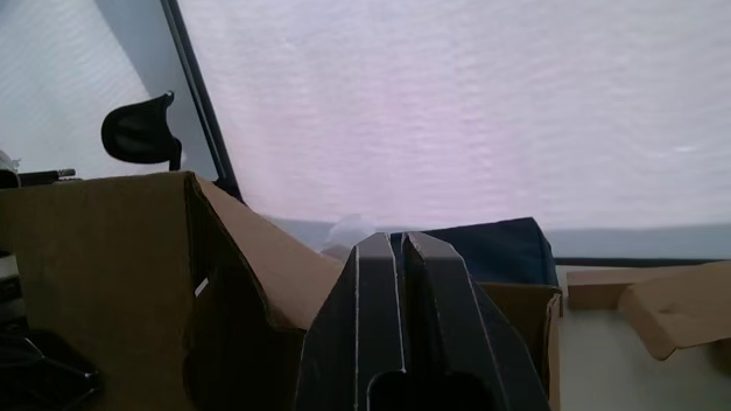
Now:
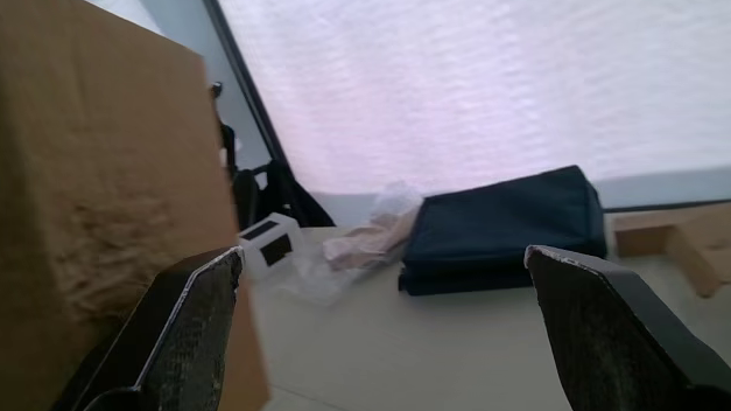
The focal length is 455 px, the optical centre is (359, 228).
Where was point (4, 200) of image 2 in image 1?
moved
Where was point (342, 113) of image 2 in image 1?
[299, 139]
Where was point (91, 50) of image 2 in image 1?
moved
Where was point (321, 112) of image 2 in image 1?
[277, 136]
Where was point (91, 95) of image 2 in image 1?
moved
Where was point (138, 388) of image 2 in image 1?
on the gripper
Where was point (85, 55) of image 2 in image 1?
moved
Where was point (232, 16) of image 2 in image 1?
[192, 27]
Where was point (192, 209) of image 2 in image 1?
moved
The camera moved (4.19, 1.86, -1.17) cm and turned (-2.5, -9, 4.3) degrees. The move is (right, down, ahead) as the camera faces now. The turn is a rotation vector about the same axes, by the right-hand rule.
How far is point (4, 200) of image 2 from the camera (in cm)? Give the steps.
In image 1: it moved, so can't triangulate
Estimated depth ≈ 6.9 cm
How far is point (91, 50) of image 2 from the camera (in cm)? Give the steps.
In image 1: it moved, so can't triangulate
Estimated depth ≈ 8.3 cm
